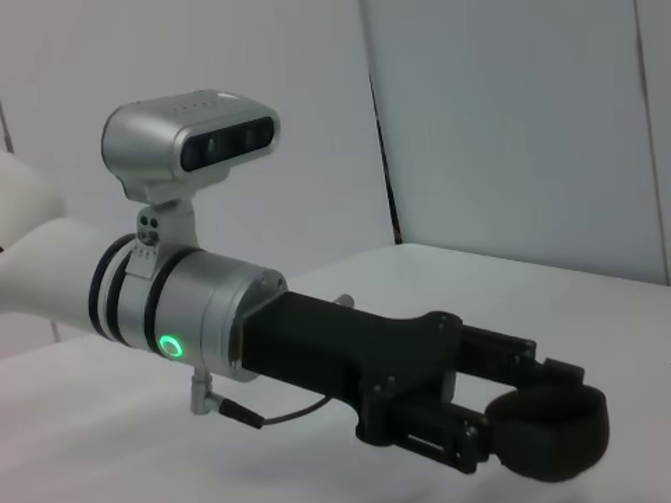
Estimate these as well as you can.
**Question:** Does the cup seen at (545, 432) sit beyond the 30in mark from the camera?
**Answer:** no

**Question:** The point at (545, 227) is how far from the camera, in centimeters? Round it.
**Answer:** about 79cm

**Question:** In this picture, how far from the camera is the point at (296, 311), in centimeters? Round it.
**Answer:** about 39cm

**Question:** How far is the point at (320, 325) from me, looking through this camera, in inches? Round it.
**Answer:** about 15in

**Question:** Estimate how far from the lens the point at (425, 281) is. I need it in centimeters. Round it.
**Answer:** about 83cm

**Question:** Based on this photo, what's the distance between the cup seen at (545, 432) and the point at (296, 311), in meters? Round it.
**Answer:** about 0.13m

